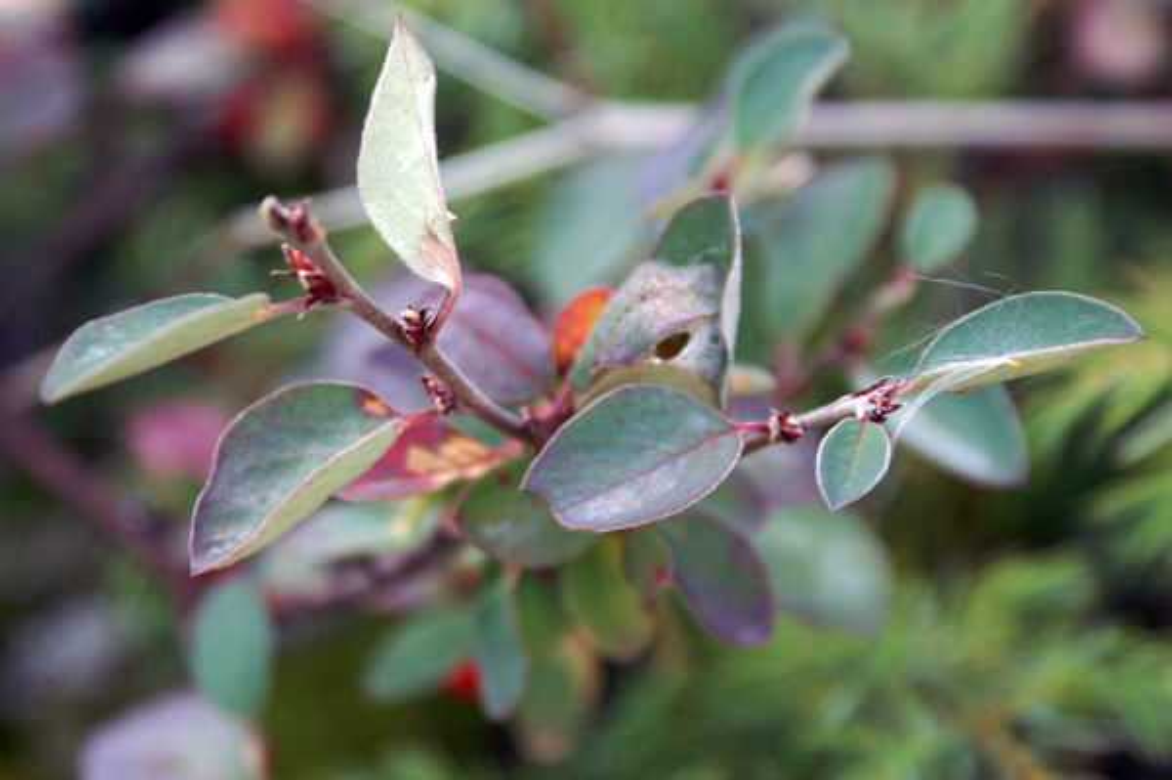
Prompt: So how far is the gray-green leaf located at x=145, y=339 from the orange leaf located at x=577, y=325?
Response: 4.9 centimetres

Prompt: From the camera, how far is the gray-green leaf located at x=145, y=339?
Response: 9.6 centimetres

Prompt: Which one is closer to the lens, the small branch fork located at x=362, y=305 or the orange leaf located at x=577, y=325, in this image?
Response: the small branch fork

